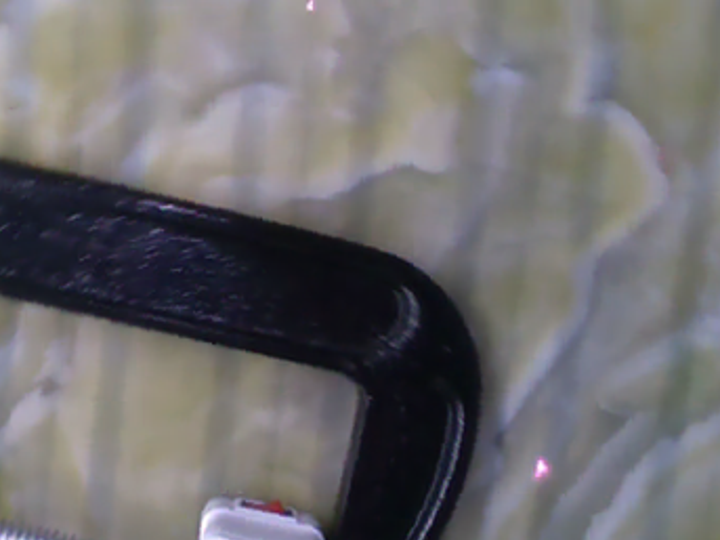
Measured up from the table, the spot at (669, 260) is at 0 mm.
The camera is 338 mm above the table.
